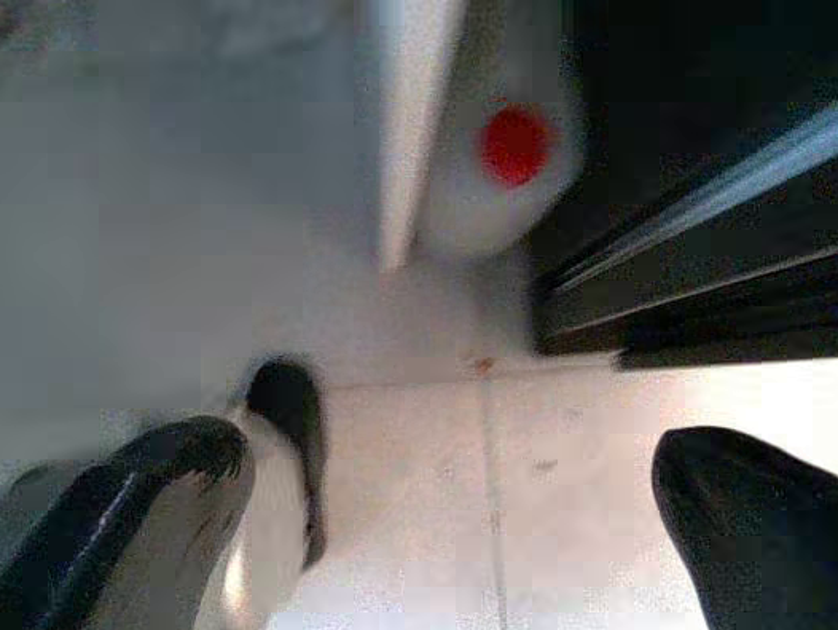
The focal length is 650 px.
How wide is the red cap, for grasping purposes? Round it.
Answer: 4 centimeters
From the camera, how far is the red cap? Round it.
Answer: 38 centimeters
